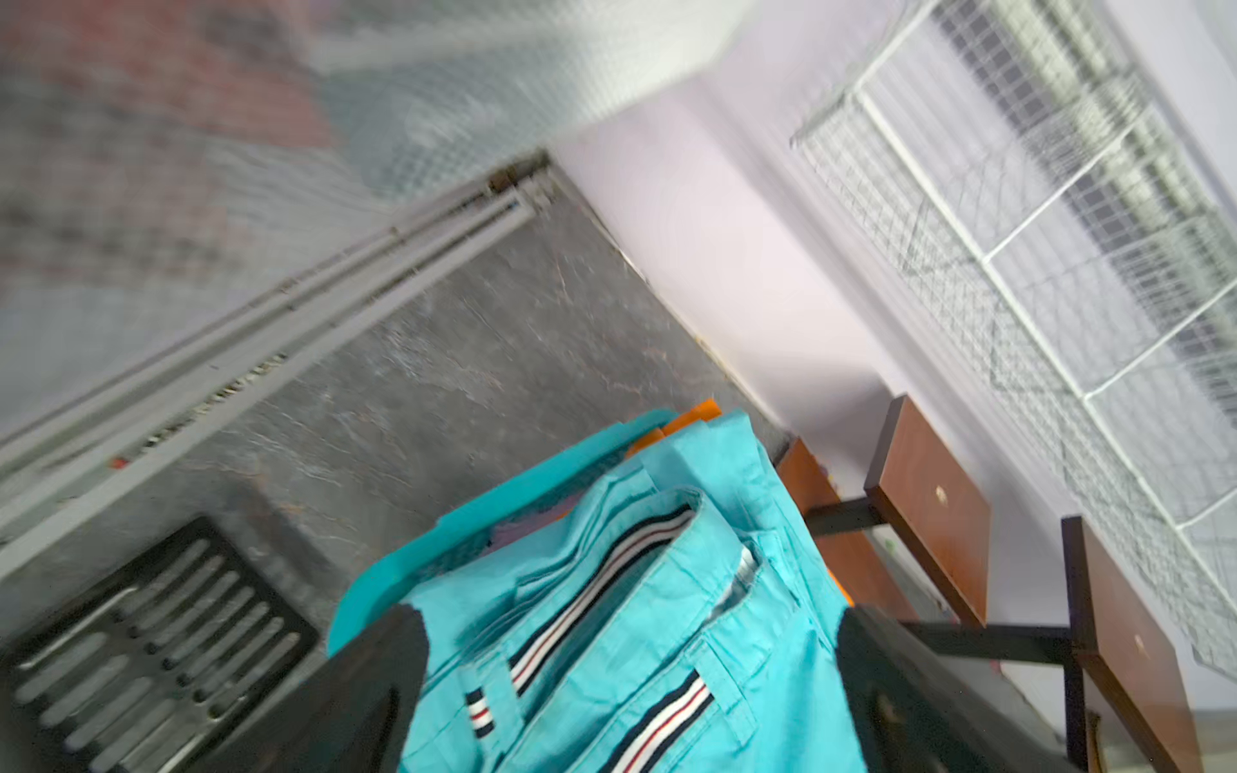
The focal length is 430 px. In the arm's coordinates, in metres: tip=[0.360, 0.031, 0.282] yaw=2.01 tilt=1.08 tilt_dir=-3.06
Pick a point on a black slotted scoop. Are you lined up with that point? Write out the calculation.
Black slotted scoop: at (155, 643)
Going straight down, the gripper lands at: (451, 631)
Error right in the image ~ -0.123 m
Error up in the image ~ -0.005 m
Image right, in the arm's axes = (cos(yaw), sin(yaw)) = (cos(2.01), sin(2.01)) = (-0.425, 0.905)
Image up, in the arm's axes = (-sin(yaw), cos(yaw)) = (-0.905, -0.425)
Move = error right * image right + error up * image up = -0.123 * (-0.425, 0.905) + (-0.005) * (-0.905, -0.425) = (0.057, -0.109) m
Target = tip + move = (0.360, 0.031) + (0.057, -0.109) = (0.417, -0.078) m
Length of the move = sqrt(0.057**2 + (-0.109)**2) = 0.123 m
Lined up (within 0.02 m)? 0.123 >= 0.02, so no
